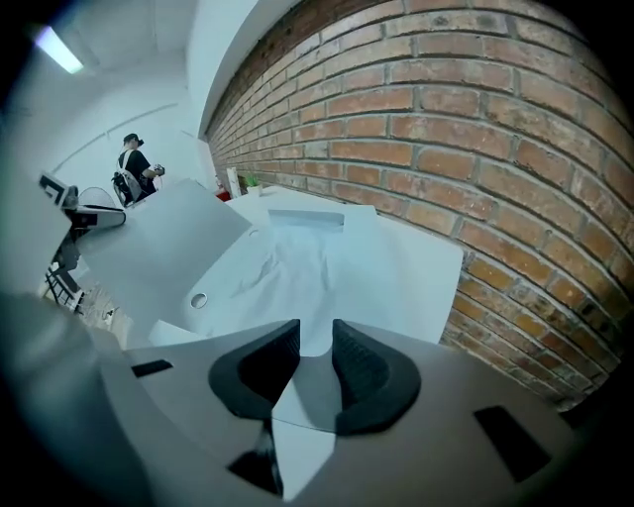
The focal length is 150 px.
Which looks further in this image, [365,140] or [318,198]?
[318,198]

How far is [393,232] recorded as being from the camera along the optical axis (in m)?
0.31

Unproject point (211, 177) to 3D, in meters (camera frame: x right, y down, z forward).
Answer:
(-1.780, -1.241, 2.112)

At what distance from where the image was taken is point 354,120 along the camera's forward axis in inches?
11.49

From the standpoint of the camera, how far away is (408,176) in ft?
0.90

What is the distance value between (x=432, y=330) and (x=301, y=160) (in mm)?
592

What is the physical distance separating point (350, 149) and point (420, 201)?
8.68 inches

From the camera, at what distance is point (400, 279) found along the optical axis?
0.701 ft

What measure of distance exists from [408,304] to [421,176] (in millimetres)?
254

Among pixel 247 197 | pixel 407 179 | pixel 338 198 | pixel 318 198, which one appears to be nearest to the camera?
pixel 407 179

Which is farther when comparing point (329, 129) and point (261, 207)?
point (261, 207)

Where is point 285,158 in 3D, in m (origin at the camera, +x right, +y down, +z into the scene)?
(-0.125, -0.382, 0.563)

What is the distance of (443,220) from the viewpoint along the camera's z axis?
256mm

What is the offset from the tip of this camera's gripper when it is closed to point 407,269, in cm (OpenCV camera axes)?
(16.0, -2.0, 12.0)

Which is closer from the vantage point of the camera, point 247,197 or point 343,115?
point 343,115

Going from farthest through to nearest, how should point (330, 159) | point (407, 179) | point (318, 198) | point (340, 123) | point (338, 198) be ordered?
point (318, 198)
point (338, 198)
point (330, 159)
point (340, 123)
point (407, 179)

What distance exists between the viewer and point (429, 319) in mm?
157

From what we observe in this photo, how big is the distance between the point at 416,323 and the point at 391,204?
0.912 ft

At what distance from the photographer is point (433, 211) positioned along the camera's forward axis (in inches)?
10.45

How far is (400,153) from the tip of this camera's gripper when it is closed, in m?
0.35

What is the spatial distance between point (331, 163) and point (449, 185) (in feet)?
1.04

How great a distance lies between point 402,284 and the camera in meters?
0.21

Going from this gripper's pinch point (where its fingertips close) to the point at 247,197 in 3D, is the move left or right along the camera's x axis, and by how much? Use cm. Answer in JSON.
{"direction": "left", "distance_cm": 30.0}

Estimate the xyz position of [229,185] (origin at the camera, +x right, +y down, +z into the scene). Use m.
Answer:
(-1.035, -0.776, 1.572)

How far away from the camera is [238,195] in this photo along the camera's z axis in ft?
3.58

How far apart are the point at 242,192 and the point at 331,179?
3.519 ft
